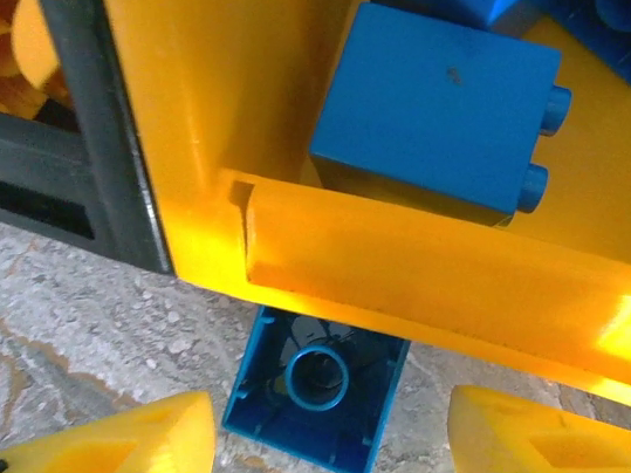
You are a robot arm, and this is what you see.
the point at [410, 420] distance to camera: 11.0 centimetres
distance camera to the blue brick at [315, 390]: 9.7 centimetres
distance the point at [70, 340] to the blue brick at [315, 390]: 7.3 centimetres
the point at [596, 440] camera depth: 6.7 centimetres
